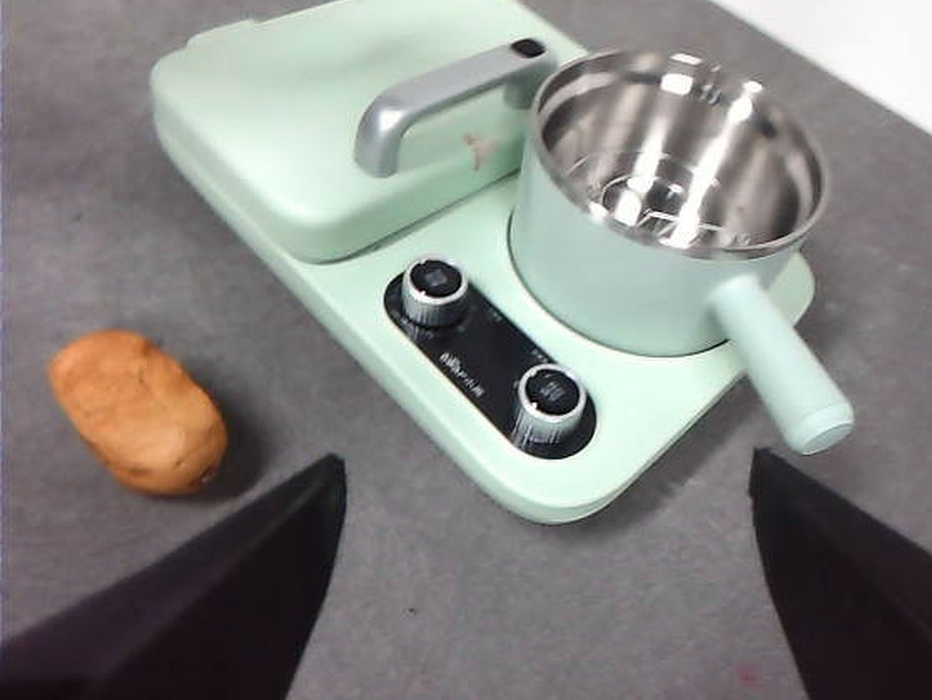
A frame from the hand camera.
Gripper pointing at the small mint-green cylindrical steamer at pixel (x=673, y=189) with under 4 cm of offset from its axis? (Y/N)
N
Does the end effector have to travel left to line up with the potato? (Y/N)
Y
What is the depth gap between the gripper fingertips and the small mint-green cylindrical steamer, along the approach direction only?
33.3 cm
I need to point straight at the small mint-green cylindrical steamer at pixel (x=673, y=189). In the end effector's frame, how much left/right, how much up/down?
7.4 cm right; 3.0 cm down
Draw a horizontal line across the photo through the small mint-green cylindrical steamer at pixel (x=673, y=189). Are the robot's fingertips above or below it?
below
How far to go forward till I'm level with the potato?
18.9 cm
